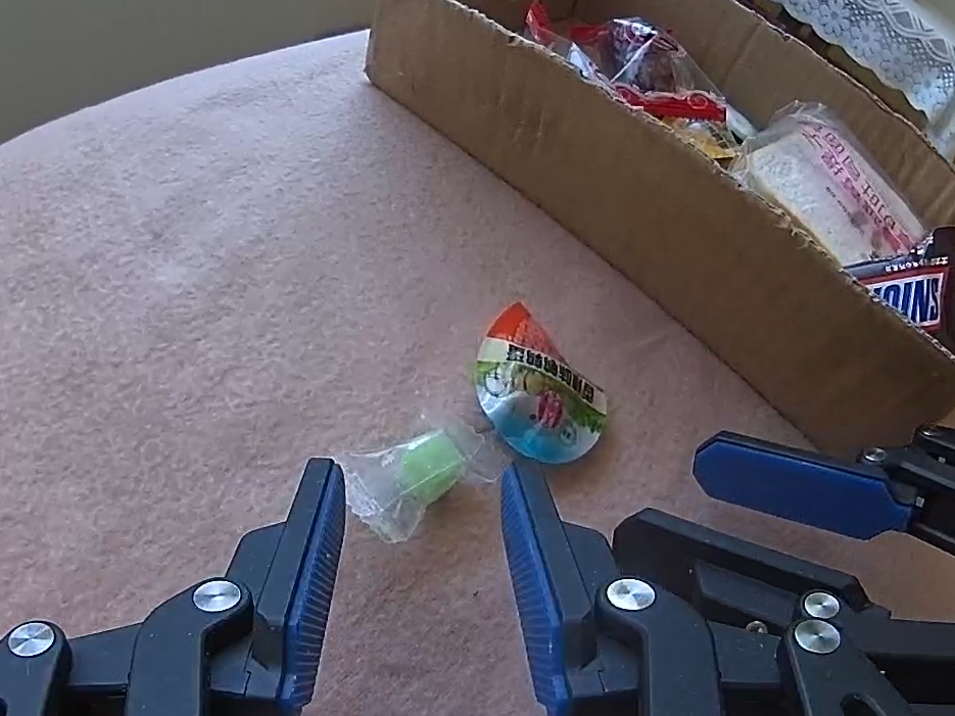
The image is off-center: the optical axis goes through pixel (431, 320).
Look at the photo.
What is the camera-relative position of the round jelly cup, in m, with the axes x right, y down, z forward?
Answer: (0.030, 0.018, 0.157)
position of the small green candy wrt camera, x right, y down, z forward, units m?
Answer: (0.000, 0.035, 0.142)
